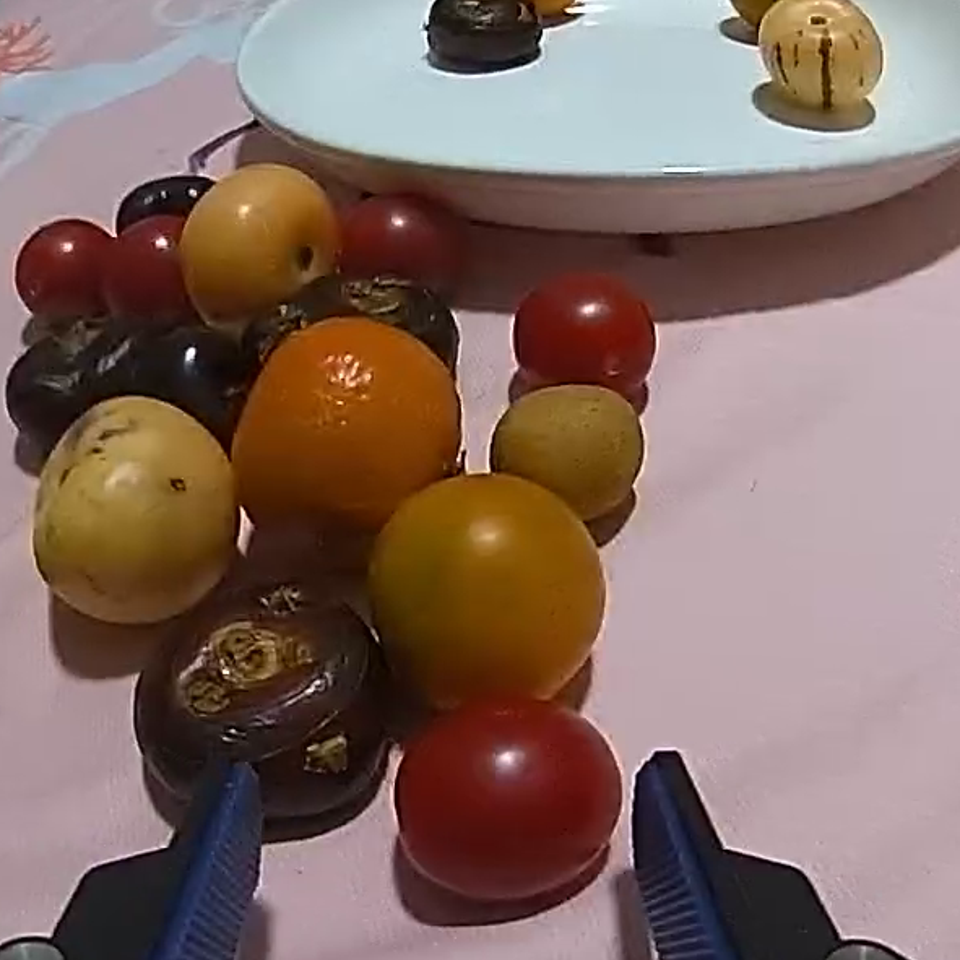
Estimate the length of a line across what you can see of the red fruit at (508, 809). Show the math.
True size ≈ 2.8 cm
Edge pixels: (508, 700), (508, 903)
Size in the image = 903 - 700 = 203 px
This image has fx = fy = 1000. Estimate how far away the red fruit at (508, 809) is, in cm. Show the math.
Distance = focal length · true size / size in the image = 1000 · 2.8 / 203 = 13.8 cm
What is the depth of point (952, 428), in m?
0.196
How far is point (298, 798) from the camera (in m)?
0.144
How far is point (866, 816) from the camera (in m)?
0.140
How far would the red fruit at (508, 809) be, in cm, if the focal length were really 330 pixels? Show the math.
Distance = focal length · true size / size in the image = 330 · 2.8 / 203 = 4.6 cm
